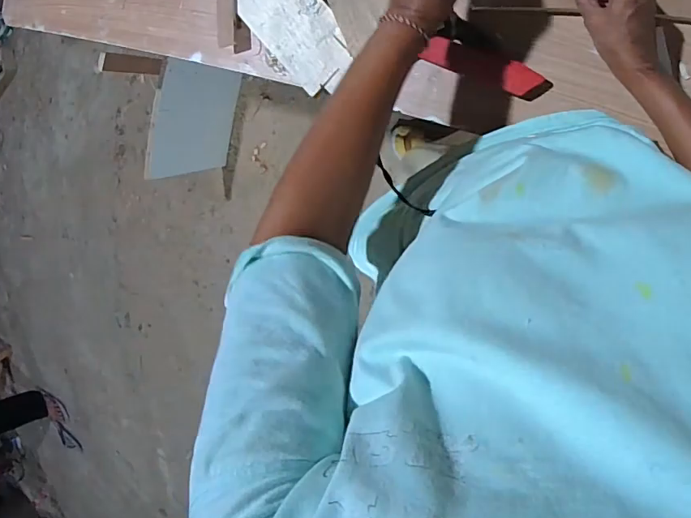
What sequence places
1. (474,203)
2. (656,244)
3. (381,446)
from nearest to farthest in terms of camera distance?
(381,446) < (656,244) < (474,203)

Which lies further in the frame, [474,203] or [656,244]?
[474,203]

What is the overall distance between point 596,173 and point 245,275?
229mm

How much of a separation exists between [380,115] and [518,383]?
244 millimetres

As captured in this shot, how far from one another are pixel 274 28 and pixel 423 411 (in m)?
0.463

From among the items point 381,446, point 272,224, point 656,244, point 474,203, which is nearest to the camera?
point 381,446

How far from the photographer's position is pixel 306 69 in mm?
520

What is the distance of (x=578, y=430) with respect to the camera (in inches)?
6.85

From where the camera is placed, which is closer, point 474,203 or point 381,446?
point 381,446

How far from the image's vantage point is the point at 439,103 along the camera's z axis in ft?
1.634

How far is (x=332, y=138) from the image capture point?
1.177 feet

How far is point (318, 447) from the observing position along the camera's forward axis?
0.711 feet

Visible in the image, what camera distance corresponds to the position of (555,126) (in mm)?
416

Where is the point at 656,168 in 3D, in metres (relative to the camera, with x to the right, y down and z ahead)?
(0.196, -0.057, 0.269)

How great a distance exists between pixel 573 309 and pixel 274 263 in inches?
6.99

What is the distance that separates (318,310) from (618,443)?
171 mm

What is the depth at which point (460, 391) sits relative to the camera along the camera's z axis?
0.213m

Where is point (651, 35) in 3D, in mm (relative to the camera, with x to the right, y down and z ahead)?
(252, -195, 338)

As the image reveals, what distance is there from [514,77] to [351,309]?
29.8 centimetres

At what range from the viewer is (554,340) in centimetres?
20.5

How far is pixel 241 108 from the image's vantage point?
4.694ft

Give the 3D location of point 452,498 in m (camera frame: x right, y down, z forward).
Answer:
(0.033, 0.090, 0.168)
